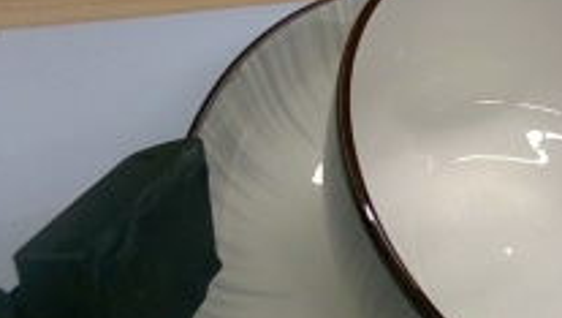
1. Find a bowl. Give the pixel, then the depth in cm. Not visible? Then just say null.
(x=547, y=210), 16 centimeters
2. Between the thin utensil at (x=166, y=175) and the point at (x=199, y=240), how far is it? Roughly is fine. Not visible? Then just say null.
null
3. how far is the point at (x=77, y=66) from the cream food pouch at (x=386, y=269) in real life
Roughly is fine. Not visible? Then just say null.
null
